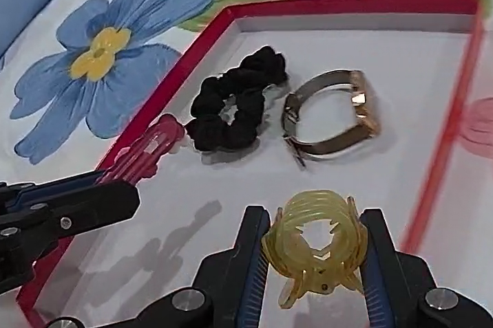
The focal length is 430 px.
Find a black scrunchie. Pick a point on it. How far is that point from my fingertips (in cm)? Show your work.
Where the fingertips would meet: pixel (312, 227), depth ≈ 12.9 cm
Black scrunchie: pixel (260, 71), depth ≈ 27.1 cm
Ahead = object depth - fingertip depth = 27.1 - 12.9 = 14.2 cm
Right of the fingertips ≈ -3.2 cm
Down from the fingertips ≈ -6.2 cm
Distance = √(ahead² + right² + down²) = √(14.2² + (-3.2)² + (-6.2)²) = 15.8 cm
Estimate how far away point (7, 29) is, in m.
0.509
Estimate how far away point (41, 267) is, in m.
0.224
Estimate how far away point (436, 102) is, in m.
0.227
